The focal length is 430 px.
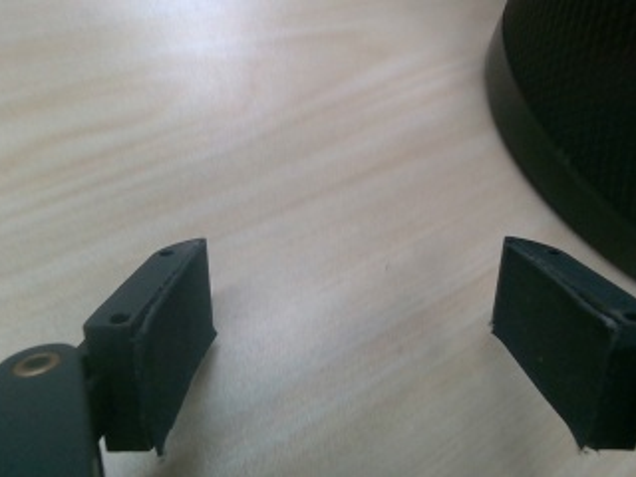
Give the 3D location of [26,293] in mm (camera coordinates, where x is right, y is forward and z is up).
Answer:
(-74, 108, -14)

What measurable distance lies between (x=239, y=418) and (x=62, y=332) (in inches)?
1.90

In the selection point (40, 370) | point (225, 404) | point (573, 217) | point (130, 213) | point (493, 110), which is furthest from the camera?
point (493, 110)

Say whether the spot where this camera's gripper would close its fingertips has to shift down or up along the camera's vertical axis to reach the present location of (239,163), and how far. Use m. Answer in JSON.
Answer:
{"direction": "up", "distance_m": 0.032}

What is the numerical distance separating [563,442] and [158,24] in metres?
0.19

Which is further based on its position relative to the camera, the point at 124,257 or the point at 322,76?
the point at 322,76

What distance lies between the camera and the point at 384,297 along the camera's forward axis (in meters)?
0.12

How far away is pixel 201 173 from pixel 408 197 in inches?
2.66

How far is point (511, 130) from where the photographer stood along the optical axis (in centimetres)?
16.1

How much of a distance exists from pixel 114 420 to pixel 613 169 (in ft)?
0.48

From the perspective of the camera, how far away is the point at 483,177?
15.4 centimetres

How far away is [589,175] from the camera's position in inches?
5.45

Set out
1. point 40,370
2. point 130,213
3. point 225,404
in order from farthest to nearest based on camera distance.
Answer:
point 130,213
point 225,404
point 40,370

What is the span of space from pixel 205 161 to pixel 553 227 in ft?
0.39

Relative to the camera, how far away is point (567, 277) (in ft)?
0.26

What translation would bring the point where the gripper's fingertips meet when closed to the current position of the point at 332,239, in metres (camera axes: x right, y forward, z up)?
(-0.004, 0.017, 0.007)

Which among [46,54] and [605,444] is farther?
[46,54]

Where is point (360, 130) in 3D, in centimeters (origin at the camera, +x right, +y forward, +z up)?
(1.5, 15.6, 3.9)

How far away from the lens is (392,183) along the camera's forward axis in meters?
0.15

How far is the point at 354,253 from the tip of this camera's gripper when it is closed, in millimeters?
17

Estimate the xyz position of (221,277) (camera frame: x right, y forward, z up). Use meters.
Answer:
(-0.027, 0.119, -0.011)

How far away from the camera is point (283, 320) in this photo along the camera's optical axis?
116 millimetres

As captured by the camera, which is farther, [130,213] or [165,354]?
[130,213]

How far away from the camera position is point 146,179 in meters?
0.13

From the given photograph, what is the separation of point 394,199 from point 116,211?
86 mm

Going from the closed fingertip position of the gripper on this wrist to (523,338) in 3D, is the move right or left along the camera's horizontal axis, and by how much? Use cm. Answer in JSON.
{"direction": "right", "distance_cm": 3.5}

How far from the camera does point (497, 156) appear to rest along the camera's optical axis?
16.1cm
